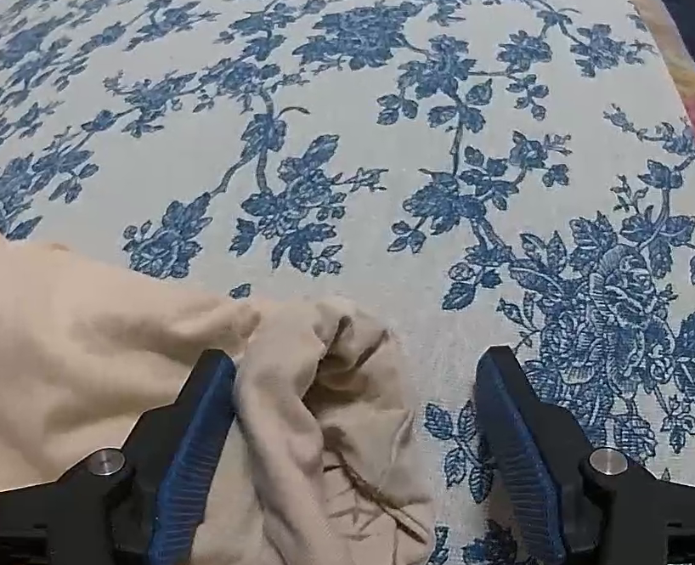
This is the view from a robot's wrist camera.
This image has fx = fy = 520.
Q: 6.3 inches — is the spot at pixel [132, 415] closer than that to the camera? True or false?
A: true
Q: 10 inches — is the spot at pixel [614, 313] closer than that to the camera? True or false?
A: true
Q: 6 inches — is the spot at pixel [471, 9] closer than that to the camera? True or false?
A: false
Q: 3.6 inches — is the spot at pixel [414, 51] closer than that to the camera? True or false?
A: false
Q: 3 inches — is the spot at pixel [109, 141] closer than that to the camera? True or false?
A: false
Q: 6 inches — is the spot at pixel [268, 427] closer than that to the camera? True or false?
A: true
